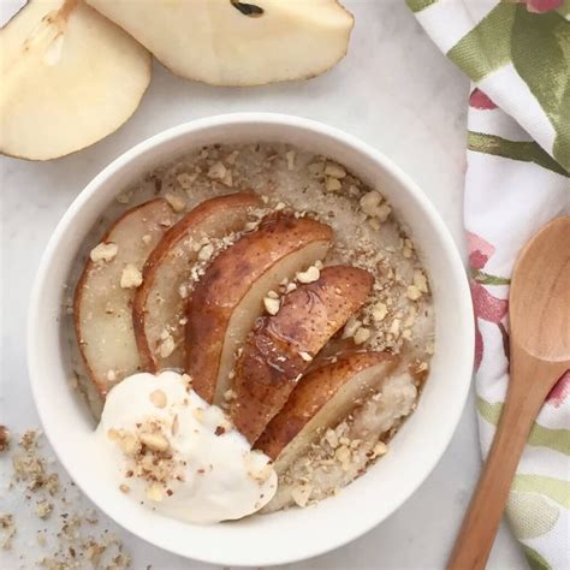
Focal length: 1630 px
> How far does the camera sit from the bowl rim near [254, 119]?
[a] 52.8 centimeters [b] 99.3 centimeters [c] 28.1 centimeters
[a]
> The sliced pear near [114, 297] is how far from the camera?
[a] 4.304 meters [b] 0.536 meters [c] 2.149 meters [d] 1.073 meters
[b]
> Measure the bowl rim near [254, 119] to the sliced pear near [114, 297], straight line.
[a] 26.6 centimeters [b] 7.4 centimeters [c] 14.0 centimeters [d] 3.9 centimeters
[b]
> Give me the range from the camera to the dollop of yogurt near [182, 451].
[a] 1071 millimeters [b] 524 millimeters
[b]
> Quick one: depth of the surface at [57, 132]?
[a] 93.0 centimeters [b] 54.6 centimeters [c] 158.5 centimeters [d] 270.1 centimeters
[b]
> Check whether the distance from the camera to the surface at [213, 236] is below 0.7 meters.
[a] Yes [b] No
[a]
